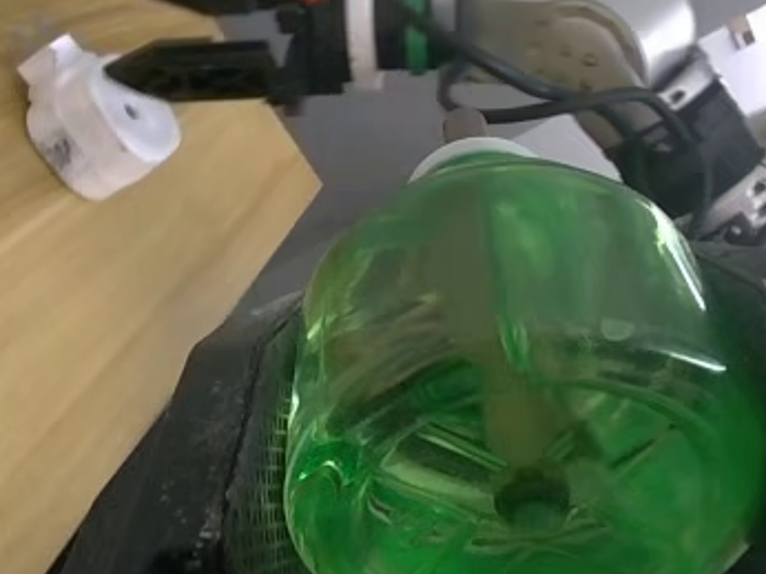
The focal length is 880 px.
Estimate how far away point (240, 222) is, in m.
0.512
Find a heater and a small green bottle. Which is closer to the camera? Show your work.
Heater: at (91, 120), depth ≈ 37.0 cm
Small green bottle: at (525, 419), depth ≈ 7.4 cm
Depths: 7.4 < 37.0
Answer: small green bottle
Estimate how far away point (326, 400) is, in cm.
7.5
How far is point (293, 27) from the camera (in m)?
0.373
